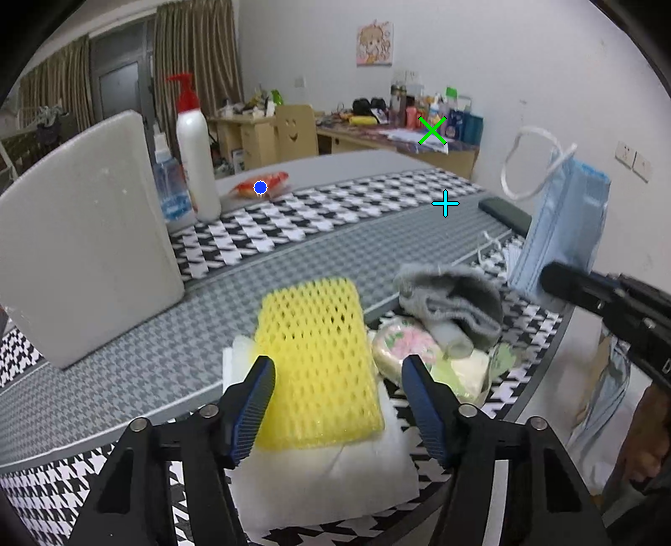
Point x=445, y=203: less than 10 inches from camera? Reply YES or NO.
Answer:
NO
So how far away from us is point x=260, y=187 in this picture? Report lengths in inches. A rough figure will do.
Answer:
Point x=260, y=187 sits about 13 inches away.
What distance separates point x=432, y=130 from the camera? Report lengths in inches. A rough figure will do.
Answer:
About 37 inches from the camera.
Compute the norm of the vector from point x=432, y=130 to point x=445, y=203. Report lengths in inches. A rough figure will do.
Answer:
Close to 34 inches.
